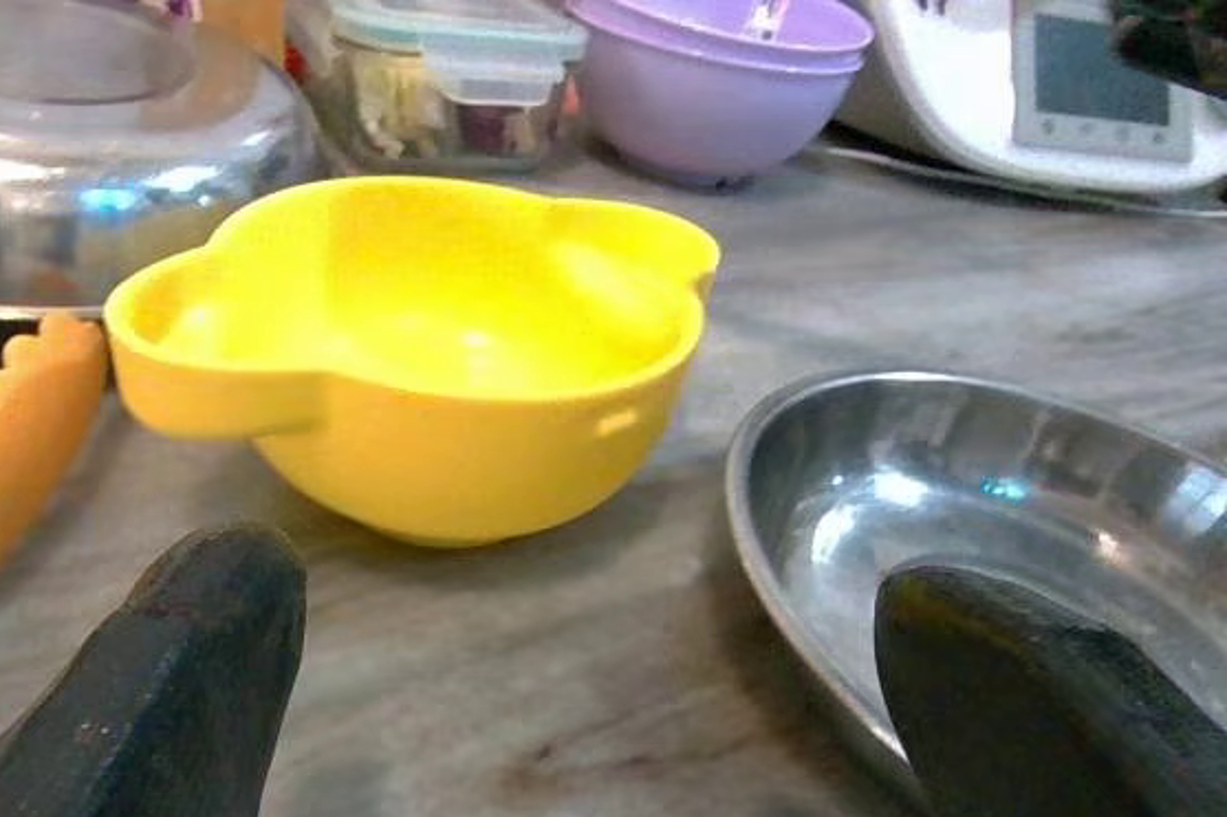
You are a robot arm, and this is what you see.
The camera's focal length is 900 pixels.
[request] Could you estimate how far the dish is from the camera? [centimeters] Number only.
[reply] 22.2
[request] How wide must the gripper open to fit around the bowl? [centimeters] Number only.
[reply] 10.9
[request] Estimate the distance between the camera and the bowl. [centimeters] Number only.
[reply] 23.6
